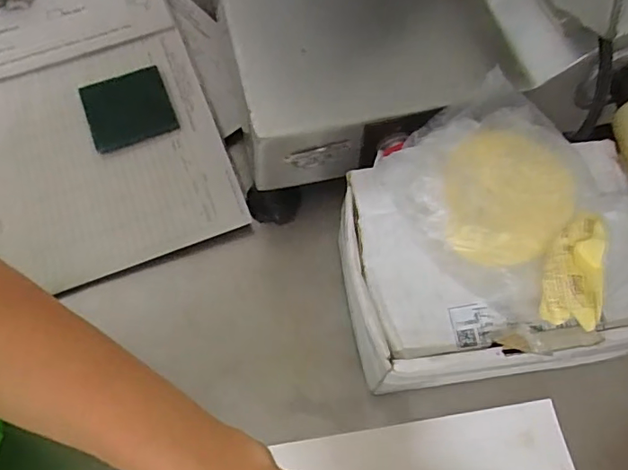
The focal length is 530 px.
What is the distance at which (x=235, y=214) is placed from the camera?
440mm

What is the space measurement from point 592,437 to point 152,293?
0.350 m

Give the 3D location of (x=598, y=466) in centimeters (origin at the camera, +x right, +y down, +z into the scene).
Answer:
(20.3, 16.5, 37.5)

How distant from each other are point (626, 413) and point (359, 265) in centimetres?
23.3

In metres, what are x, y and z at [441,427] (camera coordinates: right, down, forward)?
(0.091, 0.137, 0.376)

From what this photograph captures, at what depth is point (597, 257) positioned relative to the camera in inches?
11.33

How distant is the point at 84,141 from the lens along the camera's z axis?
1.532 feet

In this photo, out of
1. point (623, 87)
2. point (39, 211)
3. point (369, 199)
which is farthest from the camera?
point (39, 211)

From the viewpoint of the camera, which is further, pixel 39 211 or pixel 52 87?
pixel 52 87

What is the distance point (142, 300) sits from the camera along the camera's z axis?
16.65 inches

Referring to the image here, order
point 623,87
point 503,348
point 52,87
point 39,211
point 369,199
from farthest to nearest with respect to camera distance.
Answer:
point 52,87 → point 39,211 → point 623,87 → point 369,199 → point 503,348

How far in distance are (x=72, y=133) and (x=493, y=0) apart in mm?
385

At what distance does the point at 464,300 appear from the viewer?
0.334 meters

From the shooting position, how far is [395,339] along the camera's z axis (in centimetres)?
33.2

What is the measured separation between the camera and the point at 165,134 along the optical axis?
472 mm

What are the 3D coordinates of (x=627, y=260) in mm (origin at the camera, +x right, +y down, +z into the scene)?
(196, 16, 329)

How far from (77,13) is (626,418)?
61.1 cm

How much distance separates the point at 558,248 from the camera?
0.304 m

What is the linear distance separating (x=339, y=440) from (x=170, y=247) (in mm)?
199

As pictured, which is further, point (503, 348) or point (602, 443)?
point (602, 443)

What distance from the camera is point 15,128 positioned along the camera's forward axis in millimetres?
488

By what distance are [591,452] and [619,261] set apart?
14.8 centimetres
